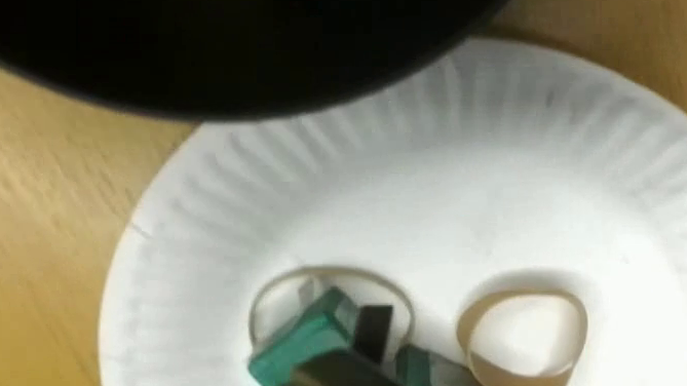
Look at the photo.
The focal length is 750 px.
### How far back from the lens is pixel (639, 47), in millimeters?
Roughly 223 millimeters.

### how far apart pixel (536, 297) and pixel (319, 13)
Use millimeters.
They're about 115 millimeters apart.

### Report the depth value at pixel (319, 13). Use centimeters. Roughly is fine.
Close to 22 centimeters.

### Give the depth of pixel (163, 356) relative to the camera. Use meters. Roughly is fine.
I'd estimate 0.26 meters.

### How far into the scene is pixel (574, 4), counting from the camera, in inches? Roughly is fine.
It's about 9 inches away.

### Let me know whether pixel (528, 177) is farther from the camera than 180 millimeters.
yes

